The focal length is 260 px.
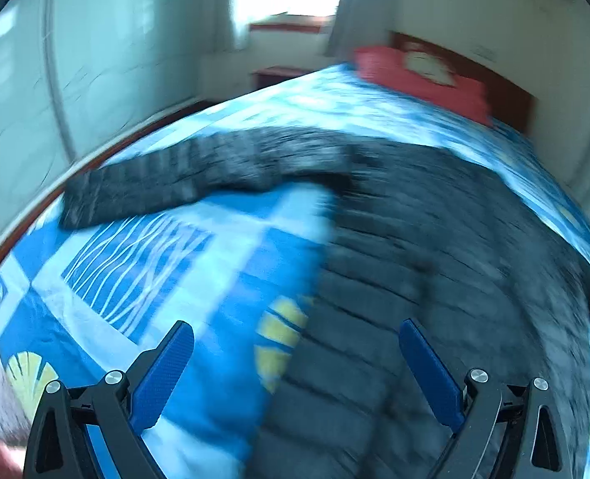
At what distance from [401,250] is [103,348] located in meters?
0.314

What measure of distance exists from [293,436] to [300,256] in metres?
0.175

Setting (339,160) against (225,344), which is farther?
(339,160)

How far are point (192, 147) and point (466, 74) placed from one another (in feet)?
5.940

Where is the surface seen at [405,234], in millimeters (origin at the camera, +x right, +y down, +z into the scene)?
(125, -6, 272)

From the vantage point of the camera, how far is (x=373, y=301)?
213mm

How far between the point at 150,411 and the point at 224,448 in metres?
0.118

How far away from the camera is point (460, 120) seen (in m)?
0.922

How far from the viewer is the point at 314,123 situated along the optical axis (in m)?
0.559

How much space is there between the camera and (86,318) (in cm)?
18.4

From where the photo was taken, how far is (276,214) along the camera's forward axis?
1.002 feet

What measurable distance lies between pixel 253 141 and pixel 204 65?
2266 millimetres

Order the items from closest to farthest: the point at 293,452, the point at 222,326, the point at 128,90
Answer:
the point at 293,452
the point at 222,326
the point at 128,90

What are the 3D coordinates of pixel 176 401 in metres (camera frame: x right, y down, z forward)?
(-0.093, 0.125, 0.153)

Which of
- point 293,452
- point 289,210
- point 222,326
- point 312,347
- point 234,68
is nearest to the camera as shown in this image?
point 293,452

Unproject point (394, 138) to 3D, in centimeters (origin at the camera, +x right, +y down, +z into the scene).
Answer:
(24.3, -25.0, 55.9)

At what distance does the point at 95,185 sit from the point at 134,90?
1.864 metres

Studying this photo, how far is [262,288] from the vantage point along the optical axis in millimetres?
236

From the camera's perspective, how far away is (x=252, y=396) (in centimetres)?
16.7

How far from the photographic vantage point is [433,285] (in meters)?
0.227

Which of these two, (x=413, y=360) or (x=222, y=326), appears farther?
(x=222, y=326)

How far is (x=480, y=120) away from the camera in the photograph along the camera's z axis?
1.033 metres

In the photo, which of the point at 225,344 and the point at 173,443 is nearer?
the point at 173,443
